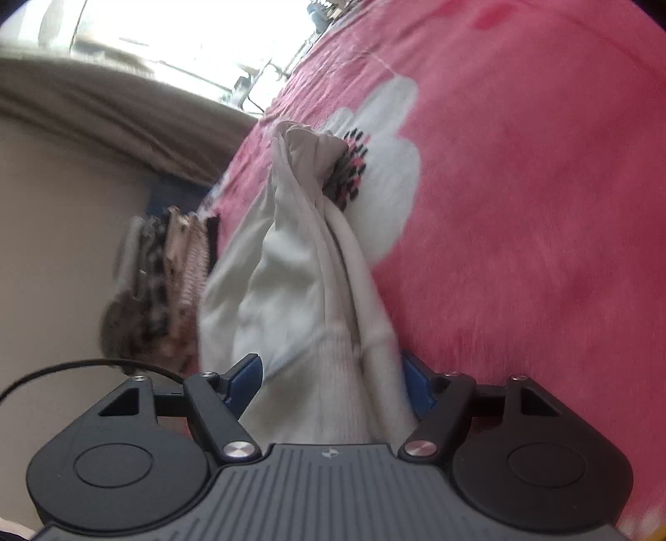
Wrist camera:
Operator: Quick one: depth of pixel x=383, y=155?
a) 11.0 centimetres
b) 21.8 centimetres
Robot: b
Operator: Along the viewing direction, how far away is pixel x=510, y=103?
a) 25.2 centimetres
b) 13.1 centimetres
Robot: b
Operator: distance camera pixel x=447, y=393
a) 50.5 centimetres
b) 8.1 centimetres
c) 27.4 centimetres
d) 14.9 centimetres
Robot: b
Operator: Would you say pixel x=231, y=227 sits under 40 centimetres away from the camera?
a) Yes
b) No
Robot: b
Operator: For this image, determine the depth of pixel x=140, y=307.
a) 44.1 centimetres
b) 23.8 centimetres
Robot: a
